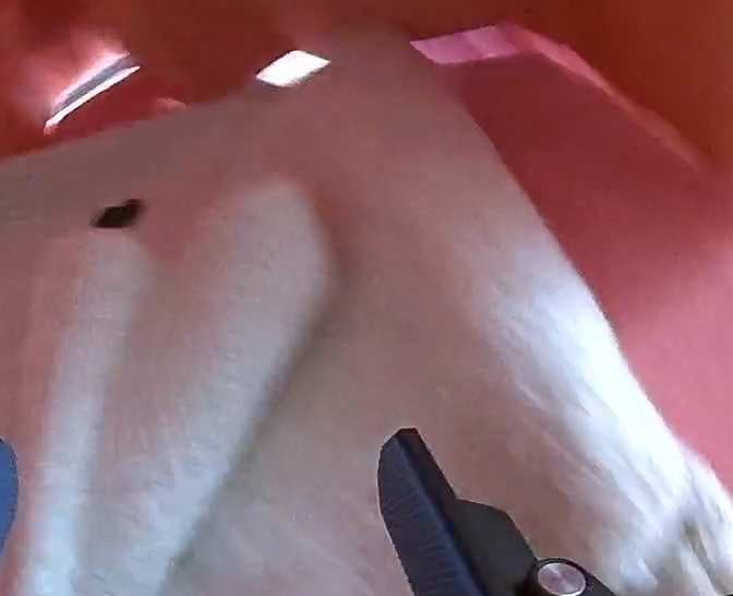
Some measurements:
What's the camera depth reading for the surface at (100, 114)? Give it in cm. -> The surface at (100, 114) sits about 28.4 cm away.
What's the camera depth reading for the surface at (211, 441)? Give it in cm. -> The surface at (211, 441) sits about 15.5 cm away.
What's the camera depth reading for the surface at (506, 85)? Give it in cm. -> The surface at (506, 85) sits about 23.2 cm away.
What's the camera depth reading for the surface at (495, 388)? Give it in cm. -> The surface at (495, 388) sits about 13.9 cm away.
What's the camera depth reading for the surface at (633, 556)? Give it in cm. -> The surface at (633, 556) sits about 11.4 cm away.
